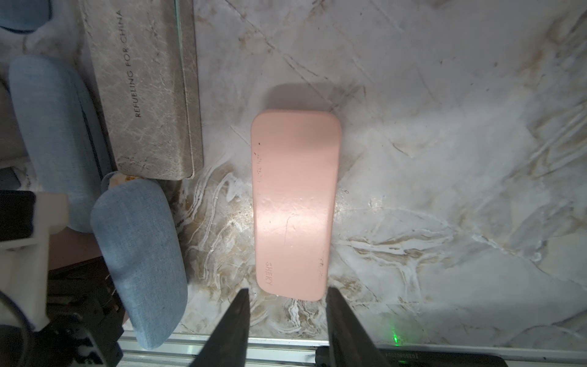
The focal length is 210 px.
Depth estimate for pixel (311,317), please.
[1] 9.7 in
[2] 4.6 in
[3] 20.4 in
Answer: [1]
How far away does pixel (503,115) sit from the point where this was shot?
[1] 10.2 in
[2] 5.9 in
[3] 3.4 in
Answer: [2]
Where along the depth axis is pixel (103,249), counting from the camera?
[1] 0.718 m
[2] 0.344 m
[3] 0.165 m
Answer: [3]
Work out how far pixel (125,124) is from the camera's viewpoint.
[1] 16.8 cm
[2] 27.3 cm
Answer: [1]
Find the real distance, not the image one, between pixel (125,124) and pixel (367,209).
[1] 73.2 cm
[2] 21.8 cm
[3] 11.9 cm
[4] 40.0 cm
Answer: [2]
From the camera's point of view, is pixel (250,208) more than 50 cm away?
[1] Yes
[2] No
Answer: [2]
